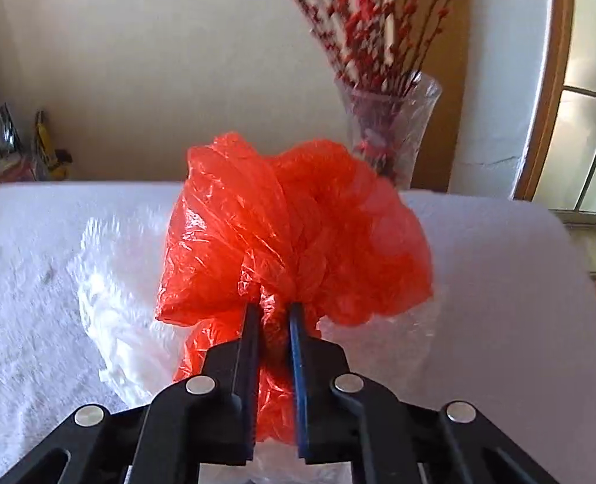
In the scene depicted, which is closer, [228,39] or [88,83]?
[228,39]

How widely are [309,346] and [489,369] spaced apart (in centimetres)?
14.3

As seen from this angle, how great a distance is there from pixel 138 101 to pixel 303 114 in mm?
429

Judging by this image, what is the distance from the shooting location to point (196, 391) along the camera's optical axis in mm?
74

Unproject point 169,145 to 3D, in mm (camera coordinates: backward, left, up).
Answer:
(-903, 340, 255)

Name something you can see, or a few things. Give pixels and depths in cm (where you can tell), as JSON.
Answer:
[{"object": "crumpled red plastic bag", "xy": [293, 229], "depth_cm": 13.2}, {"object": "clear plastic bag", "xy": [123, 306]}]

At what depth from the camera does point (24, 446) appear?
0.142 m

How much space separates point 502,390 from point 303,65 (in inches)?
28.71

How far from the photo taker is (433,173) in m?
0.833

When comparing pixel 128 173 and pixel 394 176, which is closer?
pixel 394 176

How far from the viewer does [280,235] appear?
0.126 metres

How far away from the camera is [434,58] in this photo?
63.8cm

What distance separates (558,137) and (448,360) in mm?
1233

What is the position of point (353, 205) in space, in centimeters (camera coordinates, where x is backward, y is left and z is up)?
(-14.6, -2.3, 1.4)

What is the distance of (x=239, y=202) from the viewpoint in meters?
0.130

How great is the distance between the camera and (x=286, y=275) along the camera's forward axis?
0.400ft

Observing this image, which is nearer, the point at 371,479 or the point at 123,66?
the point at 371,479

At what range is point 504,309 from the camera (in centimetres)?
20.8
